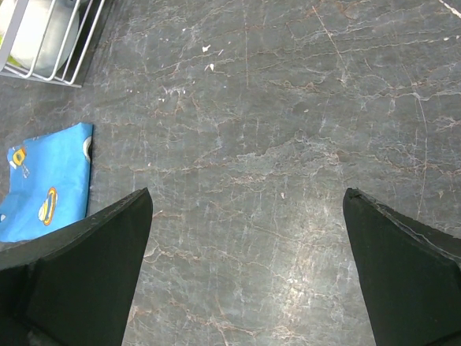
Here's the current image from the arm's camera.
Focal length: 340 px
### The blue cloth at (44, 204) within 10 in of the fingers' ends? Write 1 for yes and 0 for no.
0

